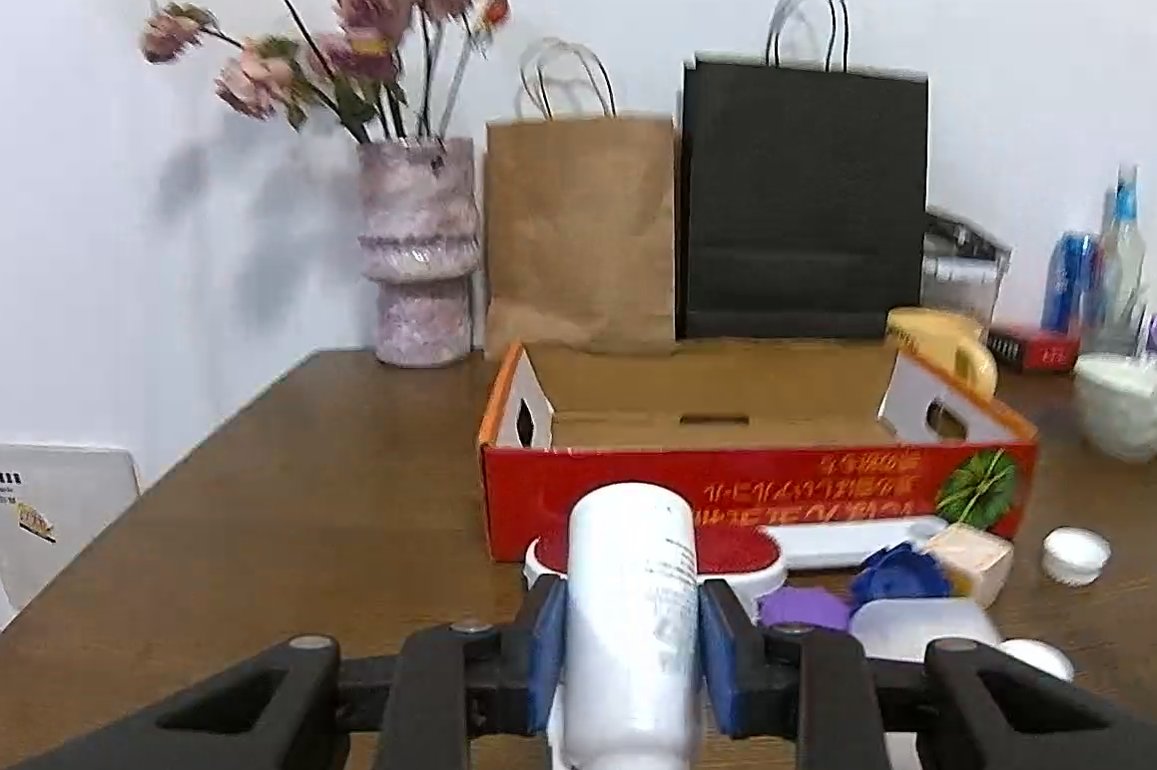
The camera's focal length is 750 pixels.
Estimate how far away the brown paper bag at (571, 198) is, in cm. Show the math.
Real size ≈ 20.8 cm
Edges: (485, 198), (673, 198)
Size in pixels = 673 - 485 = 188 px
Depth = focal length × real size / size in pixels = 750 × 20.8 / 188 = 83.0 cm
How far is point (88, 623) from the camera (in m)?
0.317
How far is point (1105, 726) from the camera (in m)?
0.071
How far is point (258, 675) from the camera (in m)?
0.085
